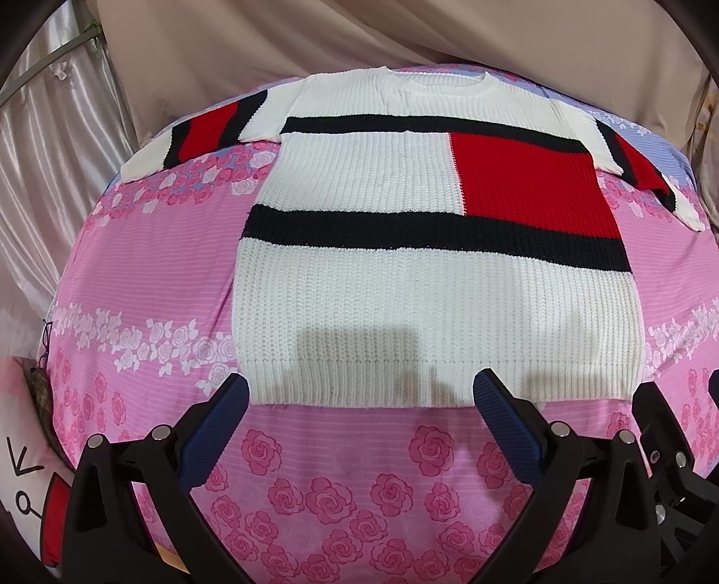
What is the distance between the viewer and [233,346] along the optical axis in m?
0.233

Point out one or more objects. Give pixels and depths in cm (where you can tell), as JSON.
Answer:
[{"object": "pink rose-print bed sheet", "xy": [360, 471], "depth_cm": 18.0}, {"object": "printed pillow", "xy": [26, 484]}, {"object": "white knit sweater", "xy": [405, 309], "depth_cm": 22.1}]

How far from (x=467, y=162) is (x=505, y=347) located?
0.696ft

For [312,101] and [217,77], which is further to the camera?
[217,77]

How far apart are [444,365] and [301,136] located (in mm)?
329

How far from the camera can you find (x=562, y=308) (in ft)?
0.664

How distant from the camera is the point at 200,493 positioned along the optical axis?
0.581 feet

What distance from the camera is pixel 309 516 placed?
167mm

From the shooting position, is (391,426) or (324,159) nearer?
(391,426)

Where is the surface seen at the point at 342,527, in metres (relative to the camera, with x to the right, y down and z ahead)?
(-0.013, 0.184, 0.161)

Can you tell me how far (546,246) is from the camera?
0.748 feet

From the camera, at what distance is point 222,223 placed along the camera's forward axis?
0.296 meters

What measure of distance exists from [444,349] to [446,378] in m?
0.023

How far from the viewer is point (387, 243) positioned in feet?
0.811

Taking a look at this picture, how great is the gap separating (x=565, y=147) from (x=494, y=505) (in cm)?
45.7

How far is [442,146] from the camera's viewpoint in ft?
0.962

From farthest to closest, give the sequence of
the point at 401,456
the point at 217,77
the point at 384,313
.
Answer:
the point at 217,77, the point at 384,313, the point at 401,456

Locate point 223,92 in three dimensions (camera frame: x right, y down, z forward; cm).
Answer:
(-33.7, -50.2, 49.1)
